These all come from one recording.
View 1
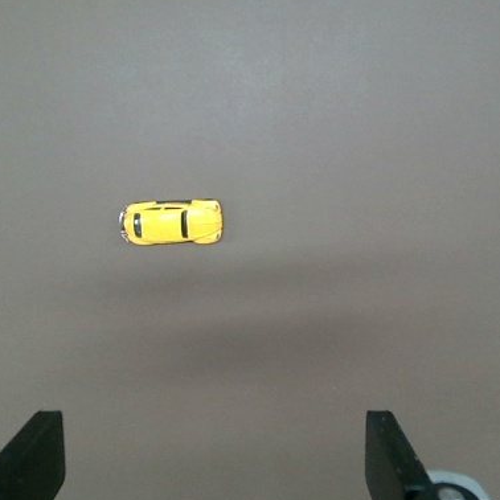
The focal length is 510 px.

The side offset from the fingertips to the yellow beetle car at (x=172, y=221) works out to 70 millimetres to the left.
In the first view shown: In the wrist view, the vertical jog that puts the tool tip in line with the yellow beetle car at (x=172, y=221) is 34 millimetres up.
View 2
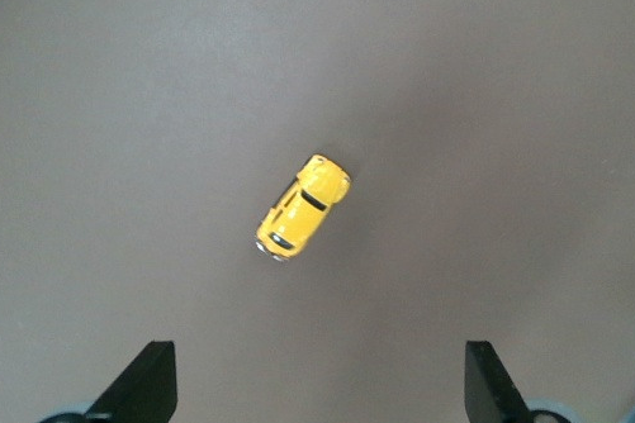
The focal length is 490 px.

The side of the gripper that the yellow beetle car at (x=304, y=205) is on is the left.
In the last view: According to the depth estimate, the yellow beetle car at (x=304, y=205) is 456 millimetres from the camera.
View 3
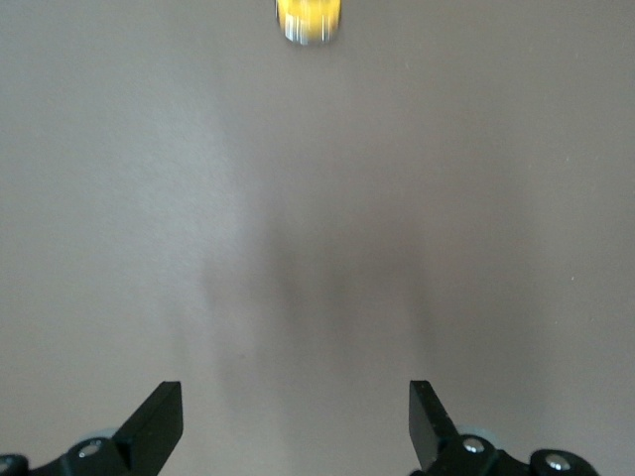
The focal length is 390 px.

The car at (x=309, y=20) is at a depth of 252 millimetres.
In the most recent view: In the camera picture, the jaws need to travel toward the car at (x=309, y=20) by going up.
